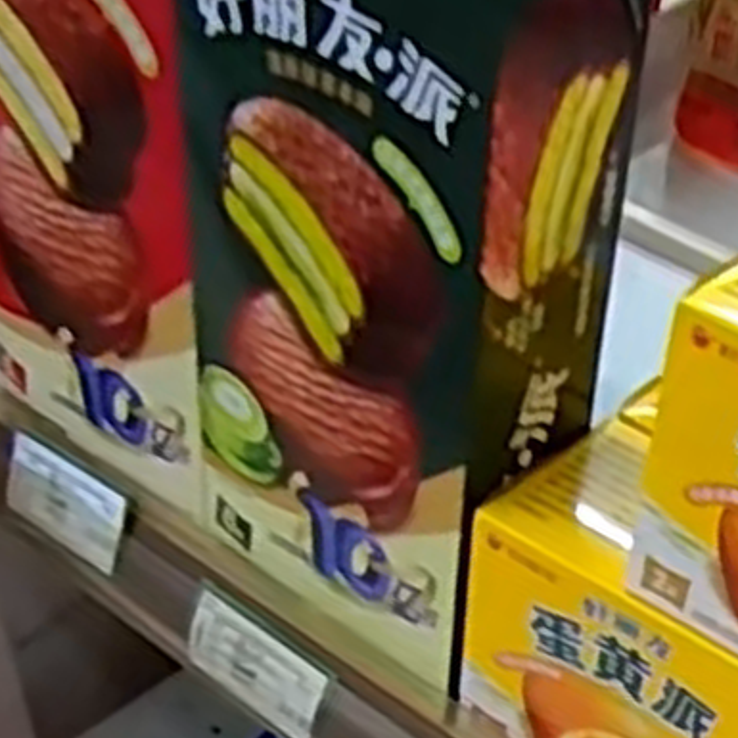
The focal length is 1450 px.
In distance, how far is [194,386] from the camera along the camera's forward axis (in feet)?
1.518

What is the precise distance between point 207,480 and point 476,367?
13.7 centimetres

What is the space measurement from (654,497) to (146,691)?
1.347 ft

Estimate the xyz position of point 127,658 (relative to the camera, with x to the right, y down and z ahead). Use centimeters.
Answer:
(-11.2, 13.6, 68.5)

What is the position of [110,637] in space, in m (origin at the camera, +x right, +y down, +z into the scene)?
(-0.120, 0.125, 0.684)

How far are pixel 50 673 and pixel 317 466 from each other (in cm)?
30.2

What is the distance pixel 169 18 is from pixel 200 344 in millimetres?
95

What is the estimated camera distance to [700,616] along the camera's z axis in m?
0.344

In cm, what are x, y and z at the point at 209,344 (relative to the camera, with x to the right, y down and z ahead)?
(-4.7, -0.7, 44.7)

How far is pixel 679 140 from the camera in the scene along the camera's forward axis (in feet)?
2.774

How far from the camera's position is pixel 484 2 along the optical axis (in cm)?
31.9

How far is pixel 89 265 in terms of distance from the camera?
47.4 cm

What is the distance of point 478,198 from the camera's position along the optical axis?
34.4cm

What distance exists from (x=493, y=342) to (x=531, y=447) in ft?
0.160

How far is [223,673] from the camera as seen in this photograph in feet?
1.566

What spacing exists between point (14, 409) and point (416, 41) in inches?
10.67

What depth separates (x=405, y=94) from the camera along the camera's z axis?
346 millimetres

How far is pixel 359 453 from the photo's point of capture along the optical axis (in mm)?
409
